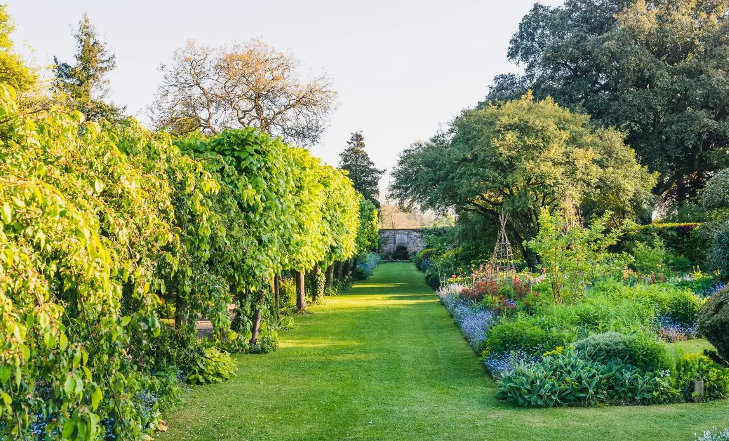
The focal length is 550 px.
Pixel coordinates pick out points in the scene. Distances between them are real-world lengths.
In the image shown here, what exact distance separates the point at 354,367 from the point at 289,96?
80.4ft

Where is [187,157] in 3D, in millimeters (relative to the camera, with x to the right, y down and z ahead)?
(-1588, -563, 4942)

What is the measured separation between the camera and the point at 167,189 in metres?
4.50

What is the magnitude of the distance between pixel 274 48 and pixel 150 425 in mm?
28489

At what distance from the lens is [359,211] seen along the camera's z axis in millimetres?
25235

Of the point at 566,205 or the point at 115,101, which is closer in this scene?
the point at 566,205

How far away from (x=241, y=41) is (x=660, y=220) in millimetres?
23860

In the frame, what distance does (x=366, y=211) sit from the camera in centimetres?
2633

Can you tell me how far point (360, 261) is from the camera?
33.0m

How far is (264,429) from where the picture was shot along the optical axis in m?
5.48

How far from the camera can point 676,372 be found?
644cm

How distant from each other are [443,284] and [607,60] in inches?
519

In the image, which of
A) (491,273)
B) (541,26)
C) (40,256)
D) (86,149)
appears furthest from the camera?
(541,26)

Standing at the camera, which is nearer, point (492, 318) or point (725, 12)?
point (492, 318)

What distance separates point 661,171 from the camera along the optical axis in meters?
25.3

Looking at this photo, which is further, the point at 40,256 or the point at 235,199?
the point at 235,199

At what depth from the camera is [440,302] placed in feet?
55.0

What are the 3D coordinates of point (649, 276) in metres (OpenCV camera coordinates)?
(7.14, 1.40, 13.79)

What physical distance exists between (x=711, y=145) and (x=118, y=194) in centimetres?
2838

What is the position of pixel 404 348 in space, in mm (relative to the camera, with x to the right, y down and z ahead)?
(700, 2226, 9562)

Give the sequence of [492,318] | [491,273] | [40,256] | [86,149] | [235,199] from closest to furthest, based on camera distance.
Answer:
[40,256] < [86,149] < [235,199] < [492,318] < [491,273]

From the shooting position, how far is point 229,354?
27.0ft

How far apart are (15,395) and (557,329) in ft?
23.6
